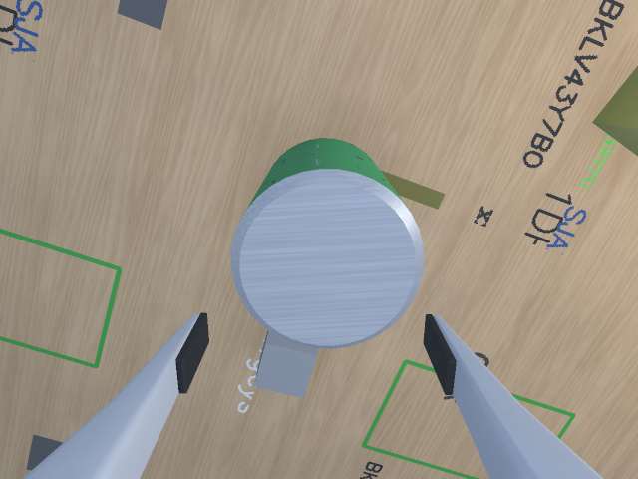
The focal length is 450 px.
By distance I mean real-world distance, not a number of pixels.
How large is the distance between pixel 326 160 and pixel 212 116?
10.8 cm

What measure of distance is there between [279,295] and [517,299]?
7.51 inches

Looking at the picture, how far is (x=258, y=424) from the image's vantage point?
12.85 inches

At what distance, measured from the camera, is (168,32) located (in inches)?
9.55

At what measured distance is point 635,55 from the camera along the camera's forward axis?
0.808 feet

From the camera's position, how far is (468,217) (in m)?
0.276

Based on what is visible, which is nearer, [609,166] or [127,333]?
[609,166]

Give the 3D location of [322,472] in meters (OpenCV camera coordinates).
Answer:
(0.003, 0.177, 0.341)

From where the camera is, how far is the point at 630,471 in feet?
1.117

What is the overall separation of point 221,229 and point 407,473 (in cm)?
23.2

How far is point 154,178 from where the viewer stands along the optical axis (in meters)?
0.268

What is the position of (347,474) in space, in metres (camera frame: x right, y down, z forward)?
(0.022, 0.178, 0.341)

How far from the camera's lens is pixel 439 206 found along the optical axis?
0.274 metres

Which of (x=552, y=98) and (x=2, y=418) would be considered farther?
(x=2, y=418)

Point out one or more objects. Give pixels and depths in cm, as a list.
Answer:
- can [327,248]: 16.6 cm
- block [284,366]: 27.3 cm

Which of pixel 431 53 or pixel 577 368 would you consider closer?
pixel 431 53

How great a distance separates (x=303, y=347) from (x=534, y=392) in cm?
17.3

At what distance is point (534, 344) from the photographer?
30.5 centimetres
